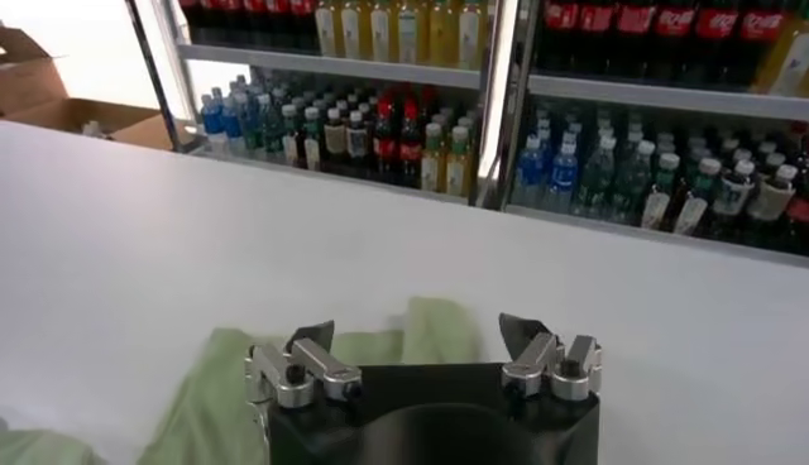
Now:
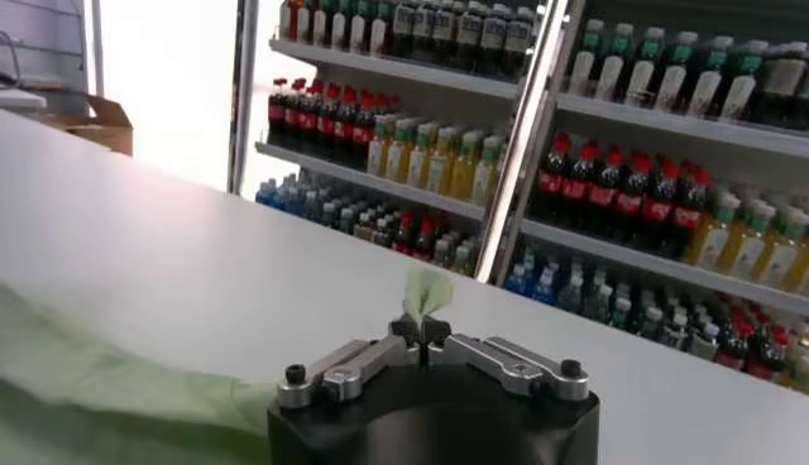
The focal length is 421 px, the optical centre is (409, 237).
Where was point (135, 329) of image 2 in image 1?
out of view
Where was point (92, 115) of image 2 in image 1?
[1, 52]
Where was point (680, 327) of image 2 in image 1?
[745, 178]
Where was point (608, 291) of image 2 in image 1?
[649, 148]
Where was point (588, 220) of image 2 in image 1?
[618, 59]
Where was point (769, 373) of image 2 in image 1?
out of view
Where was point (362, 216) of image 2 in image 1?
[331, 113]
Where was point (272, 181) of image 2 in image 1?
[216, 91]
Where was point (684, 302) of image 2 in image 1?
[746, 142]
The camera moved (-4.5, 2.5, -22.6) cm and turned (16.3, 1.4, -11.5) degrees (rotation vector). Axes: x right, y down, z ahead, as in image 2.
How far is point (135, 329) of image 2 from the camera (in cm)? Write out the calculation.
Match in image 1: out of view, so can't triangulate
Depth ≈ 34.6 cm
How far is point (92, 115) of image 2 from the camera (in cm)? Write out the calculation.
Match in image 1: (1, 52)
Lens distortion: small
Corrected for the turn = (1, 52) rotated by (-16.3, -1.4, 11.5) degrees = (54, 109)
Disparity in x = 54 − 92 = -38 px
Pixels from centre = 54 − 409 = -355 px
Depth = (focal length × move right − pixels from centre × move ahead) ÷ disparity = (421 × (-4.5) − (-355) × (-22.6)) ÷ (-38) = (-1894.5 − 8023) ÷ (-38) = -9917.5 ÷ (-38) = 261.0 cm
